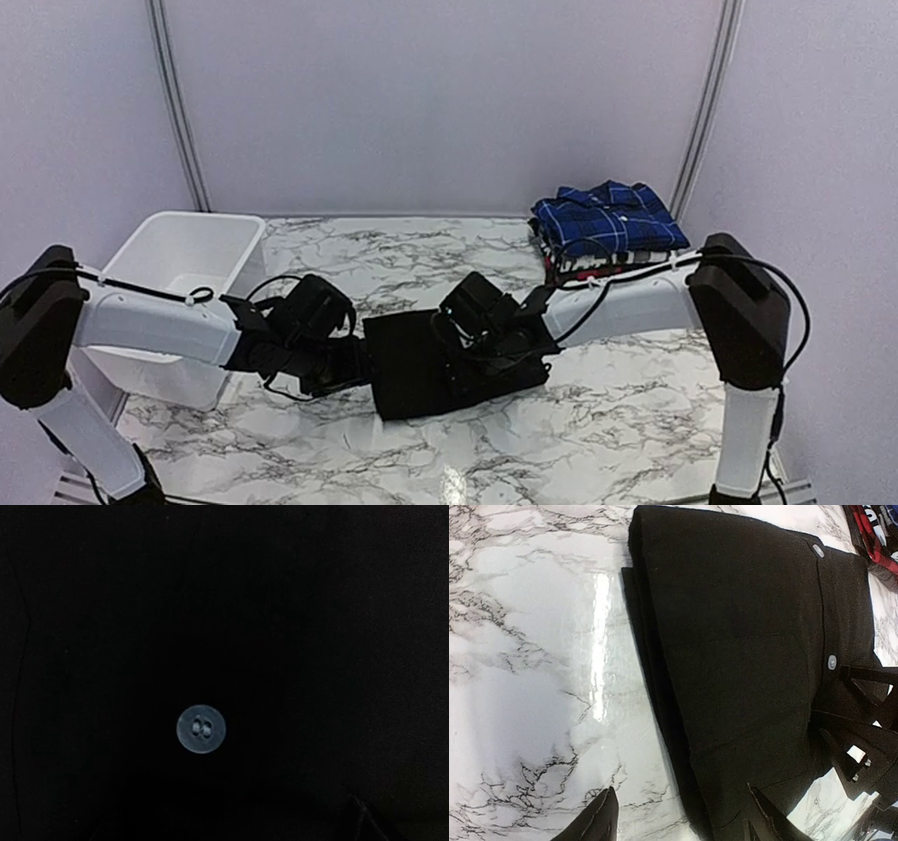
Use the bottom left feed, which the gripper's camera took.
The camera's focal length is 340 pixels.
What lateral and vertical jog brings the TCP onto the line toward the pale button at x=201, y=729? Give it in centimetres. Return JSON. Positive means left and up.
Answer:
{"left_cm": 0.9, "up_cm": 2.9}
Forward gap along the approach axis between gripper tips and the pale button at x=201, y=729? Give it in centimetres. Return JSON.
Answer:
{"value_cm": 1.5}
